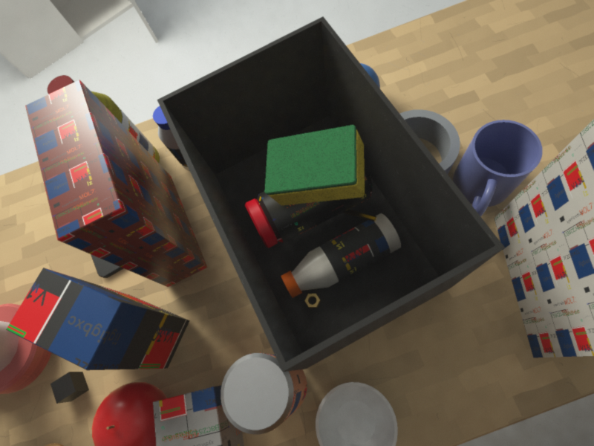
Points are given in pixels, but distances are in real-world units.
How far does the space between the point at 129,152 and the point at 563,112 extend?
0.56 metres

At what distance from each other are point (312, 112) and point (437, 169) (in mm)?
255

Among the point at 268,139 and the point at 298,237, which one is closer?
the point at 298,237

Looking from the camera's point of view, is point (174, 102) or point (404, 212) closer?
point (174, 102)

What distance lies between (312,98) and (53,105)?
0.987ft

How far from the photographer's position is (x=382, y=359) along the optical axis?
43.9cm

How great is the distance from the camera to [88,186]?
0.33 m

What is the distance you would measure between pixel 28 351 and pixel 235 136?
0.37 meters

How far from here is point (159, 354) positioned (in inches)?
17.10

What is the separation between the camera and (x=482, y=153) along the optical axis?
1.633ft

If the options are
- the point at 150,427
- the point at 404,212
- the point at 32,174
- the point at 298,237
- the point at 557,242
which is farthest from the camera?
the point at 32,174

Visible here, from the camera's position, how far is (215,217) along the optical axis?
0.34 m

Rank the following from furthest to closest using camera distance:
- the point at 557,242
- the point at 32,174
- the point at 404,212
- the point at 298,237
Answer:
the point at 32,174 > the point at 298,237 > the point at 404,212 > the point at 557,242

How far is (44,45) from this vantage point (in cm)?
161.7

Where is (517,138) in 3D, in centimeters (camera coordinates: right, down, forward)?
(26.1, -10.0, 44.7)

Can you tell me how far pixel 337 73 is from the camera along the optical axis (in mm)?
441

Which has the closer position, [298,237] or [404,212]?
[404,212]

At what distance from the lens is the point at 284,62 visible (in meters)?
0.43

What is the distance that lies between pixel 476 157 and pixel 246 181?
29.9 centimetres

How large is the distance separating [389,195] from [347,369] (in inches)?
8.65

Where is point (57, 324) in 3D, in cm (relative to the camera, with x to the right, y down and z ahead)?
(-21.5, 9.1, 33.9)

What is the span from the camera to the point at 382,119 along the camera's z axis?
0.39 meters

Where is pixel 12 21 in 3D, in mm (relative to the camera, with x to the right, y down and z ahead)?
(-1119, -791, 1487)
